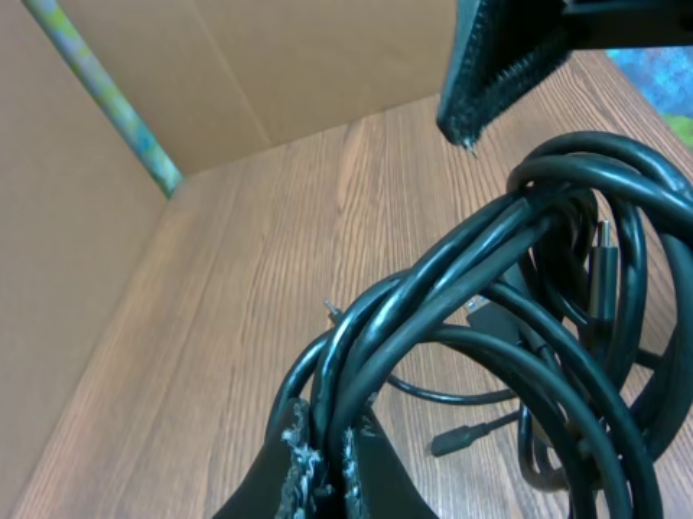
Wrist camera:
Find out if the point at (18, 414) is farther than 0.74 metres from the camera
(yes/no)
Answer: no
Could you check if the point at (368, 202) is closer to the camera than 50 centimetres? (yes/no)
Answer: no
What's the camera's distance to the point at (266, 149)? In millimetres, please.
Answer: 918 millimetres
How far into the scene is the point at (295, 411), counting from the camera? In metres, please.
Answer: 0.084 metres
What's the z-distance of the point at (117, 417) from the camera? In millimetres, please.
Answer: 565 millimetres
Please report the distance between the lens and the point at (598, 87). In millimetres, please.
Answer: 667 millimetres
